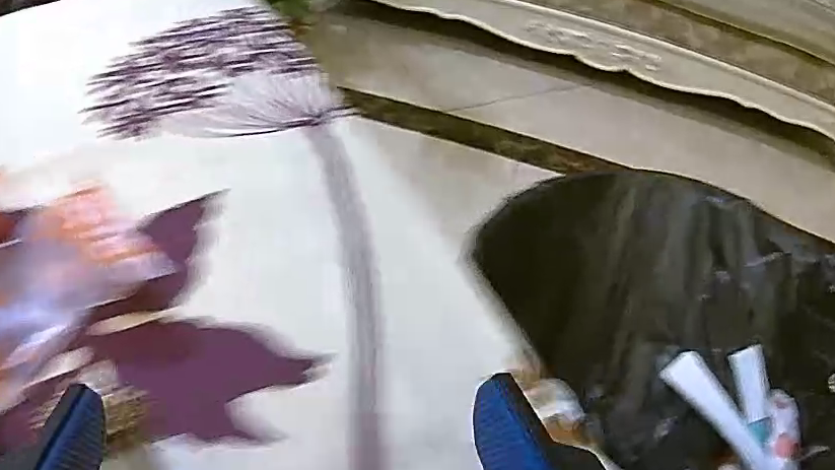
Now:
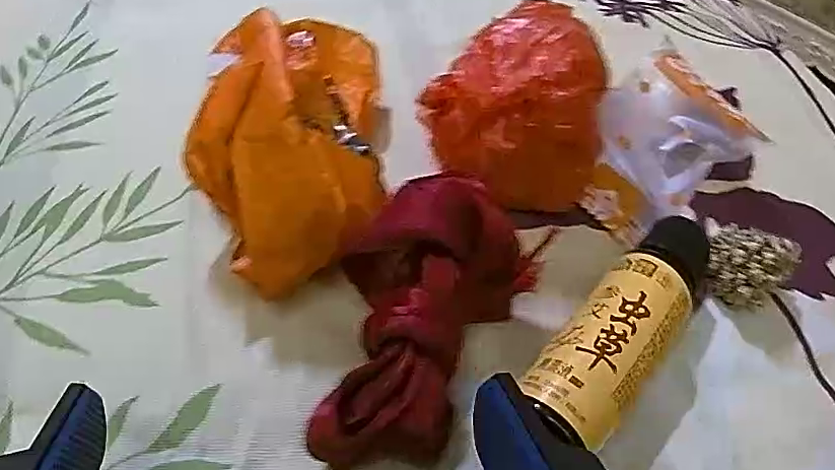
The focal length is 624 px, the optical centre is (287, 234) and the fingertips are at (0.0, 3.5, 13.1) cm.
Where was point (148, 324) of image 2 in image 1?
out of view
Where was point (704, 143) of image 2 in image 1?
[72, 290]
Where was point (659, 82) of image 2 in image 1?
[49, 229]
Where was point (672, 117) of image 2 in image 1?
[38, 269]
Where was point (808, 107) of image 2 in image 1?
[311, 192]
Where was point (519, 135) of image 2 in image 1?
out of view
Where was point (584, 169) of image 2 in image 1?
out of view
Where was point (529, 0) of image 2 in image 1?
out of view
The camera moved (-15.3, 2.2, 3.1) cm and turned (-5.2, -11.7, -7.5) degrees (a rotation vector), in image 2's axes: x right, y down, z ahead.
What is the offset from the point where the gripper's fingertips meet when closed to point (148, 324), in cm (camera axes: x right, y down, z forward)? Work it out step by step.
Same point in image 1: out of view, so can't triangulate
Estimated depth ≈ 15.5 cm
Right of the camera = (x - centre x) × depth / focal length = (148 - 287) × 15.5 / 624 = -3.5 cm
Down from the camera = (y - centre y) × depth / focal length = (324 - 234) × 15.5 / 624 = 2.2 cm
From the fingertips = (right, down, depth) - fingertips = (-3.5, 2.2, 15.5) - (0.0, 3.5, 13.1) = (-3.5, -1.3, 2.4) cm
Would closing now pinch that exact spot? no
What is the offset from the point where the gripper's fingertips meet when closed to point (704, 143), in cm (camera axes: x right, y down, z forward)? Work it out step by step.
Same point in image 1: (72, 290)
Lens distortion: too large to triangulate
Estimated depth ≈ 15.8 cm
Right of the camera ≈ 12.7 cm
Down from the camera ≈ -2.8 cm
From the fingertips = (right, down, depth) - fingertips = (12.7, -2.8, 15.8) - (0.0, 3.5, 13.1) = (12.7, -6.3, 2.7) cm
Would closing now pinch that exact spot? no
